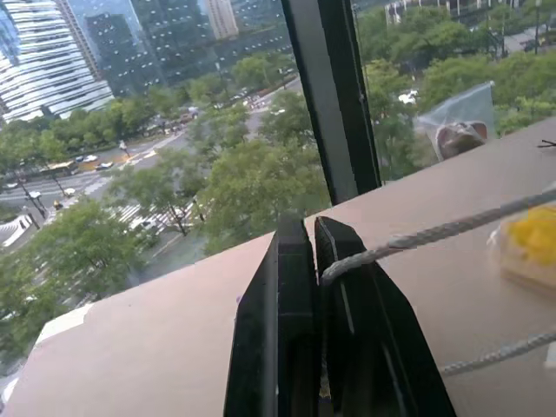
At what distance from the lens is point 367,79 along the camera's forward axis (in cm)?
89.7

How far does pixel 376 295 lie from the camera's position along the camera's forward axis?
0.07 metres

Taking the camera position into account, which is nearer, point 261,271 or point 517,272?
point 261,271

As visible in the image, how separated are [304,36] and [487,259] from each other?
0.67 m

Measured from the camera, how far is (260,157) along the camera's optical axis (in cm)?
97.4

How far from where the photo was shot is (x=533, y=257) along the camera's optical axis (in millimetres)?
290

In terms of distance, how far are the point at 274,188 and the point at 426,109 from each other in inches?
19.79

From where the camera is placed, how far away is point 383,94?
93.3 cm

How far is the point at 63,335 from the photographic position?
17.22 inches

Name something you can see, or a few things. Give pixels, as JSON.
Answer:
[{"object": "clear zip bag", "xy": [459, 129]}]

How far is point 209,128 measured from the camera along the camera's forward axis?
0.91 metres

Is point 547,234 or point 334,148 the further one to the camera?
point 334,148

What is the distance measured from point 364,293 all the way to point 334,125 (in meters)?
0.84

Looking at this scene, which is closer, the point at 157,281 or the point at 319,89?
the point at 157,281

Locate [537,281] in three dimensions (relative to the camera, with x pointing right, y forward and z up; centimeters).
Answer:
(22.4, 29.2, -6.2)

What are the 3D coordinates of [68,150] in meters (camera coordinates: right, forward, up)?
(-0.525, 0.850, 0.148)

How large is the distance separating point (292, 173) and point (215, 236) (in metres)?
0.30

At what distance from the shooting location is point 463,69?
98.8 centimetres
